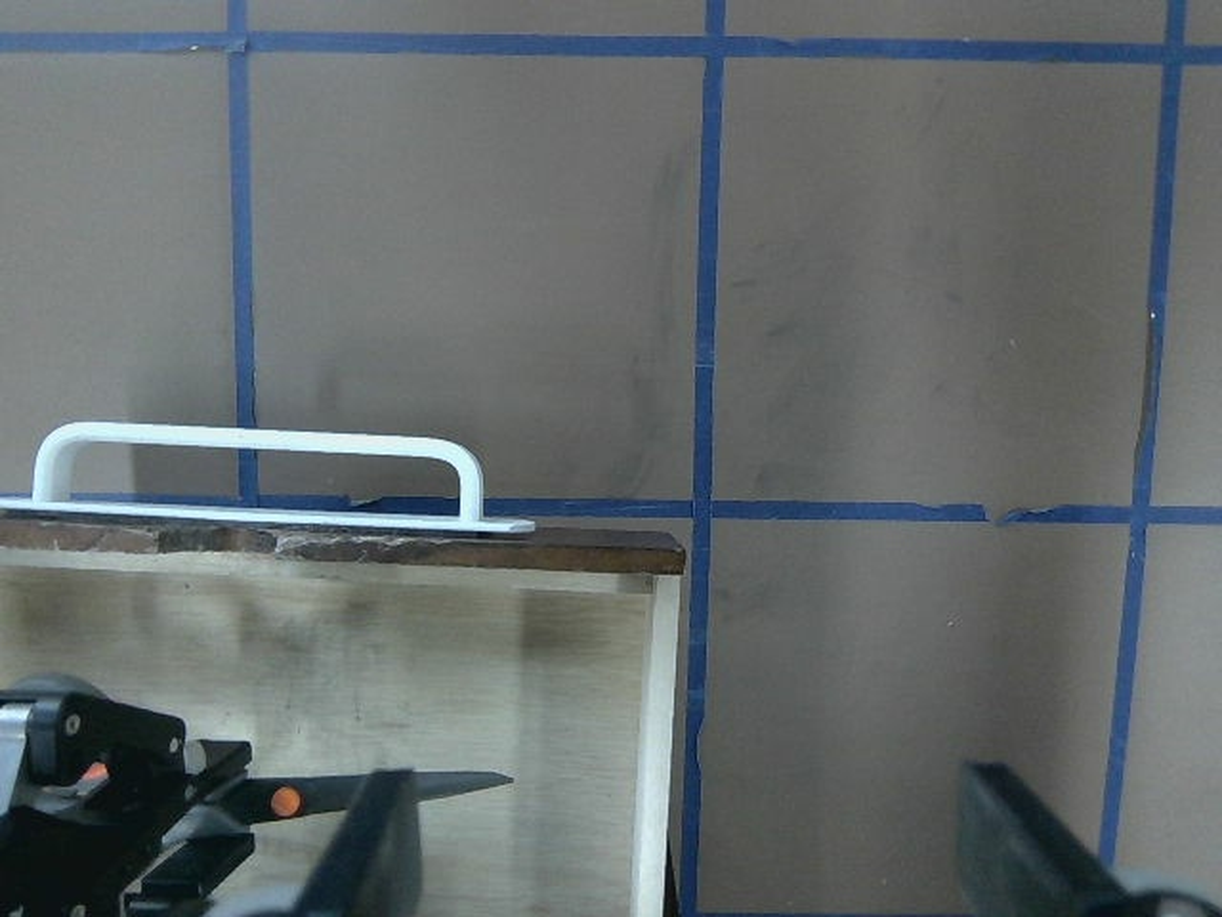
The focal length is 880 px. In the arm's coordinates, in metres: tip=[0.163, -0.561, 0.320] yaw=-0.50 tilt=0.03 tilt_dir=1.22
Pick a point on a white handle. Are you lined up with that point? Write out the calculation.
White handle: at (58, 453)
Where the gripper would land: (651, 591)
Error right in the picture ≈ -0.221 m
Error up in the picture ≈ 0.054 m
Picture right, in the arm's axes = (cos(yaw), sin(yaw)) = (cos(-0.50), sin(-0.50)) = (0.878, -0.479)
Picture up, in the arm's axes = (-sin(yaw), cos(yaw)) = (0.479, 0.878)
Move = error right * picture right + error up * picture up = -0.221 * (0.878, -0.479) + 0.054 * (0.479, 0.878) = (-0.168, 0.153) m
Target = tip + move = (0.163, -0.561) + (-0.168, 0.153) = (-0.005, -0.408) m
Length of the move = sqrt((-0.168)^2 + 0.153^2) = 0.227 m
Lined up (within 0.02 m)? 0.227 >= 0.02, so no
